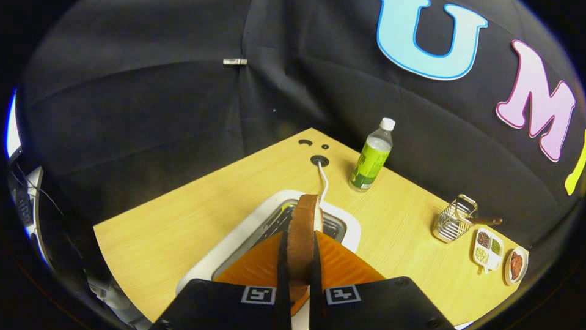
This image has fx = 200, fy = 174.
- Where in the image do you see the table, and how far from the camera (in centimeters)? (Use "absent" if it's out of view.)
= 198,201, 39.3 cm
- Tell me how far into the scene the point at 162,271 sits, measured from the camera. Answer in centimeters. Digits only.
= 23.6
